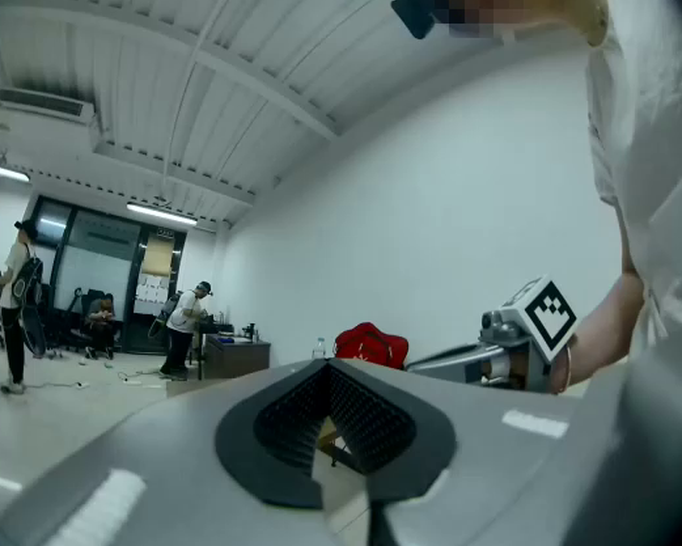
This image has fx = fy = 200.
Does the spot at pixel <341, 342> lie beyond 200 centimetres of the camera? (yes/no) No
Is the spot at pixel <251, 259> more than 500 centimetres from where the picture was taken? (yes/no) No
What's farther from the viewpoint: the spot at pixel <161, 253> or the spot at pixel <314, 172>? The spot at pixel <161, 253>
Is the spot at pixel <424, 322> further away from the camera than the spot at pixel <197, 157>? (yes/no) No
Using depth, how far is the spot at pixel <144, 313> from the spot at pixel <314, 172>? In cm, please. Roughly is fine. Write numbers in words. Three hundred eighty-five centimetres
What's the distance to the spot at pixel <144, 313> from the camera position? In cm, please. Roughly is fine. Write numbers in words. Two hundred fifty-nine centimetres
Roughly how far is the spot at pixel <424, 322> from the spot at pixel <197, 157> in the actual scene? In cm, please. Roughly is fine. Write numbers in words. Two hundred ninety-nine centimetres
